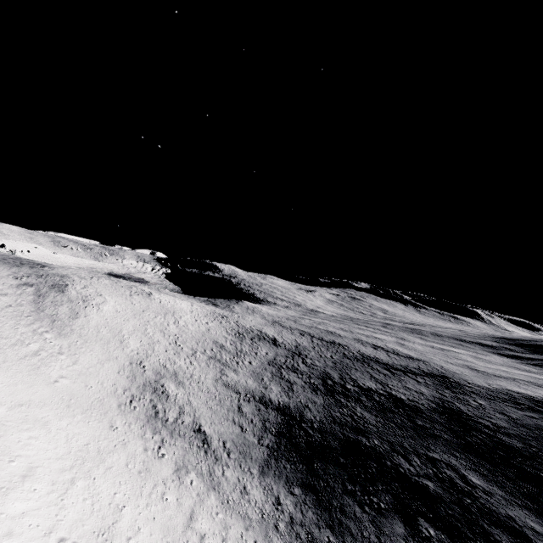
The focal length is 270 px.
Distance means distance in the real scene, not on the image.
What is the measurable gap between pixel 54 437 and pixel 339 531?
91.0ft

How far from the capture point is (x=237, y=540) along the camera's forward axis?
22.6 metres

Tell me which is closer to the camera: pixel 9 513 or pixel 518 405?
pixel 9 513

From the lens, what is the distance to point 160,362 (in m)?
45.9

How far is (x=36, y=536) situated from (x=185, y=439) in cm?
1858

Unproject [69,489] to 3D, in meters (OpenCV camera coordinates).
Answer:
(-15.07, 16.27, 20.22)

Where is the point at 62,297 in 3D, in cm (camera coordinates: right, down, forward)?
(-3702, 458, 4806)

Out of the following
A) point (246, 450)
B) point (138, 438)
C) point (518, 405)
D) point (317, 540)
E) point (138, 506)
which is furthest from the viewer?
point (518, 405)

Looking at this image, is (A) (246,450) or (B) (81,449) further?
(A) (246,450)

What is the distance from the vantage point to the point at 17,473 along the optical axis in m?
19.1

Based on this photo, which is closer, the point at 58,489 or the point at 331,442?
the point at 58,489

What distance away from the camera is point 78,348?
128 feet

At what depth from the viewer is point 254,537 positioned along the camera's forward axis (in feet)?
77.0

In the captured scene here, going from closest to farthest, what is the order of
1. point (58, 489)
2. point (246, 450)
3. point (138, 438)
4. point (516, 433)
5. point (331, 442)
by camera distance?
point (58, 489) < point (138, 438) < point (246, 450) < point (331, 442) < point (516, 433)

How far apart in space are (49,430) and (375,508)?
32966mm

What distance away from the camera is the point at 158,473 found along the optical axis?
2680 centimetres

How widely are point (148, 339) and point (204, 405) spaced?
1822 cm

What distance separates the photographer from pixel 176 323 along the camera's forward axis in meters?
62.8

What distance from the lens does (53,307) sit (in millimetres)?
44219

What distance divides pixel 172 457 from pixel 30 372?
18.7 metres

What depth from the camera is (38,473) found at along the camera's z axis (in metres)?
20.1

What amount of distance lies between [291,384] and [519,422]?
39.1 meters

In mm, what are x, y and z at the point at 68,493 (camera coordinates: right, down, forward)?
(-14887, 16254, 19891)
